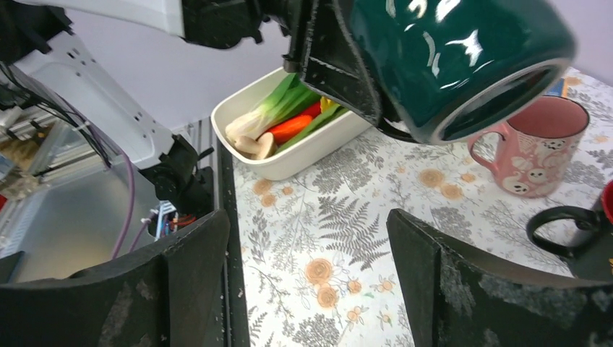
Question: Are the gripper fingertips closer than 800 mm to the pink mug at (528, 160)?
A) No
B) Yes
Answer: B)

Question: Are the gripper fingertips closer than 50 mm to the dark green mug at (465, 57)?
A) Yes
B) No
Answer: B)

